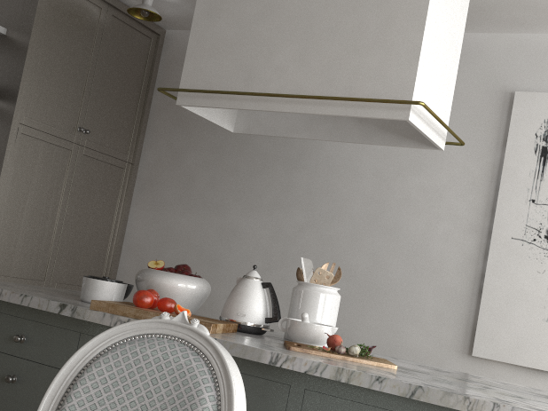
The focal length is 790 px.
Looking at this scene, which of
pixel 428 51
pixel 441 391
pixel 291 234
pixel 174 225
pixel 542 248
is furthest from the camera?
pixel 174 225

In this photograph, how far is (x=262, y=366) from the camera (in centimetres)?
224

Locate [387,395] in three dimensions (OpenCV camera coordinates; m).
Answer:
(0.30, 0.50, 2.05)

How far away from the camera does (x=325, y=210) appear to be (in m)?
4.30

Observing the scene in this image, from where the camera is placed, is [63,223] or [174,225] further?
[174,225]

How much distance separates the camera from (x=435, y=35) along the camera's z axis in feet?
8.49

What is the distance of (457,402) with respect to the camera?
1.88m

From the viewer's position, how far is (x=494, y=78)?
3.99 meters

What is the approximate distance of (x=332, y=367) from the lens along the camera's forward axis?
204cm

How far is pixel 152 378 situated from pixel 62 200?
344cm

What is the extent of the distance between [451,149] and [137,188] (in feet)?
6.54

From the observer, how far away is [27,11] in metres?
4.14

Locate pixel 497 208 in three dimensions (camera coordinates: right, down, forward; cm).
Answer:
(109, 1, 383)

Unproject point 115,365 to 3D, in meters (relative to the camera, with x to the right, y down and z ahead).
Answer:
(-0.24, 0.25, 1.20)

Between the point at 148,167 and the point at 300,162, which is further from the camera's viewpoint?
the point at 148,167

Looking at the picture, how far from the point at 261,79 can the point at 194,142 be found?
6.89 ft

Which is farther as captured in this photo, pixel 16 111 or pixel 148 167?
pixel 148 167

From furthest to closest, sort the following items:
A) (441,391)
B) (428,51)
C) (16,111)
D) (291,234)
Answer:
1. (291,234)
2. (16,111)
3. (428,51)
4. (441,391)

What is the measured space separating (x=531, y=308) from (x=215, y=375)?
2.85 metres

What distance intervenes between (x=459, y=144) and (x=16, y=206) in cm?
244

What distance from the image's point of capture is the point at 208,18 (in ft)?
9.49

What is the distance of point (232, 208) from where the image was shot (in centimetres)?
458

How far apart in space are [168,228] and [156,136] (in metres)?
0.60
